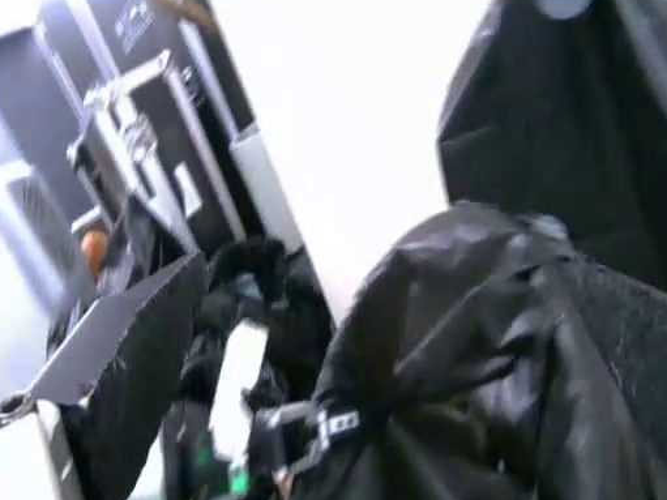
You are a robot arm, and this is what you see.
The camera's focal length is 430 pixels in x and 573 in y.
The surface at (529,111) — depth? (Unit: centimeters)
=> The surface at (529,111) sits about 44.1 cm away.
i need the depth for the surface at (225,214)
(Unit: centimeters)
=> It's 128.4 cm away.
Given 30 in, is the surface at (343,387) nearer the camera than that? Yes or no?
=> yes
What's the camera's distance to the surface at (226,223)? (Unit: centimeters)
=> The depth is 128.6 cm.
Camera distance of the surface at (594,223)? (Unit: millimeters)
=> About 454 mm.
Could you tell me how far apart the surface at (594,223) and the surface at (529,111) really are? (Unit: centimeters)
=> Around 11.8 cm.
